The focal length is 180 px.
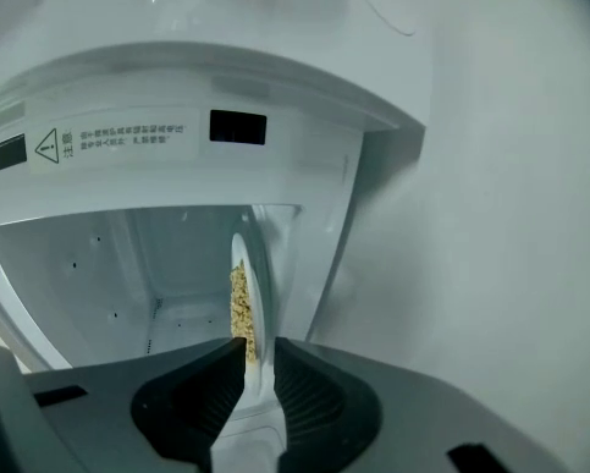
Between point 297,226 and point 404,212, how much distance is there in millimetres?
58

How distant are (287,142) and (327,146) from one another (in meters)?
0.022

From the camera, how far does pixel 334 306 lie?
13.9 cm

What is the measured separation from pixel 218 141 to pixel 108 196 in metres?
0.052

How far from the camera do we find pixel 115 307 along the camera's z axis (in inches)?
7.71

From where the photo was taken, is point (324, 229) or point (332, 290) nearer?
point (324, 229)

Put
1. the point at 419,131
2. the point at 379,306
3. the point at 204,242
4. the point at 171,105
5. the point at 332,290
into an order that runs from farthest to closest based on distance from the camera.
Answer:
the point at 204,242
the point at 332,290
the point at 379,306
the point at 419,131
the point at 171,105

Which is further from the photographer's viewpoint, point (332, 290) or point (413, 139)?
point (332, 290)

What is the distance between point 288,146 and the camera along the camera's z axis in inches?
3.14

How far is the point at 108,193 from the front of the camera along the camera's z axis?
0.052 metres

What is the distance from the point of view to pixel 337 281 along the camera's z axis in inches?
5.36

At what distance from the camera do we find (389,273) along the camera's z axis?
0.099 meters

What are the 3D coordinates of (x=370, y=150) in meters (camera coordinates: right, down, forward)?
(0.046, -0.051, 0.104)

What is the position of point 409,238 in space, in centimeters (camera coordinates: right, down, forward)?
(5.8, 0.1, 8.8)

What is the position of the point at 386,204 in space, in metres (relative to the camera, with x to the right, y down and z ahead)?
(0.051, -0.018, 0.100)

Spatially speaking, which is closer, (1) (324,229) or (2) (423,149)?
(2) (423,149)

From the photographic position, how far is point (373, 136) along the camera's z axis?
101 mm

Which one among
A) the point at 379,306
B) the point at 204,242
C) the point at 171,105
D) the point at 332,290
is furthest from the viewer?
the point at 204,242

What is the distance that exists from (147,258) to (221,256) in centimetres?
15.7

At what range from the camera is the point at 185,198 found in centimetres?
7.0

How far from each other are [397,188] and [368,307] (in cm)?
7.2

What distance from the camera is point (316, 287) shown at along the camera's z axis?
0.430 ft

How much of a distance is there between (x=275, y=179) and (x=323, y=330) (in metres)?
0.132
